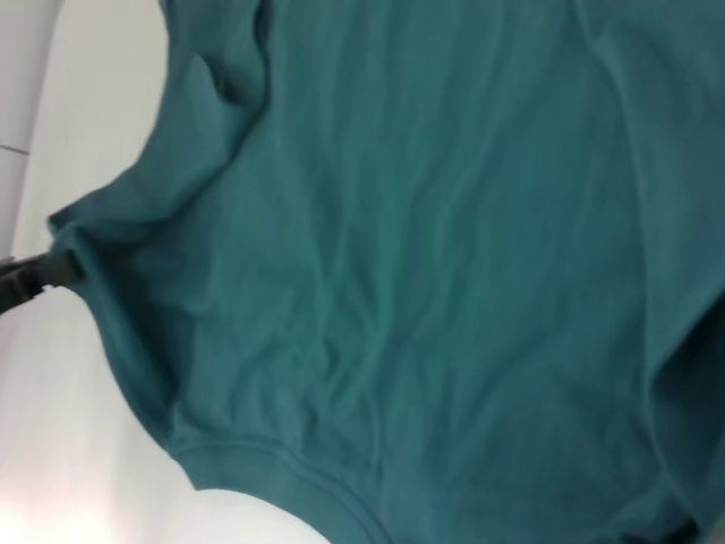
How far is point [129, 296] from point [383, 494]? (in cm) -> They're about 25.7cm apart.
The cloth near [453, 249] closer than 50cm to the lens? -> Yep.
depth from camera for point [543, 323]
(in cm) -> Estimated at 23.6cm.
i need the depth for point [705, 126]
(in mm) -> That's 201mm.
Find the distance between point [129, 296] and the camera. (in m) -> It's about 0.461m away.
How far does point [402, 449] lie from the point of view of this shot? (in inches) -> 10.8in, roughly.
